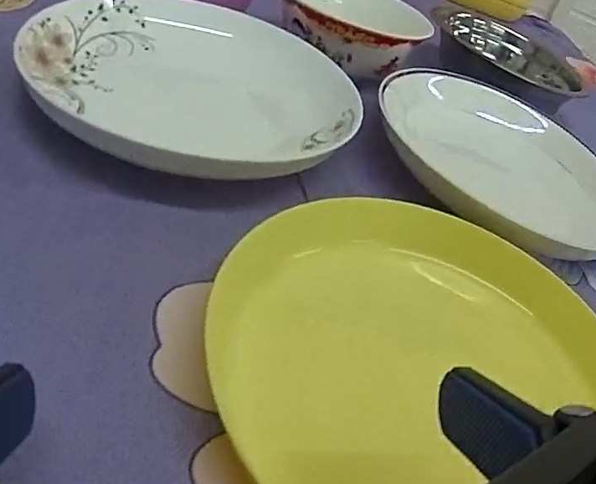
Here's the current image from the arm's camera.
Which of the spot at column 43, row 365 and the spot at column 273, row 227 is at the greater distance from the camera?
A. the spot at column 273, row 227 B. the spot at column 43, row 365
Answer: A
How far does the camera sit from the yellow plate near column 417, row 359?
A. 23.0 centimeters B. 42.6 centimeters C. 12.4 centimeters
Answer: A
Which is closer: the spot at column 319, row 34, the spot at column 82, row 357?
A. the spot at column 82, row 357 B. the spot at column 319, row 34
Answer: A
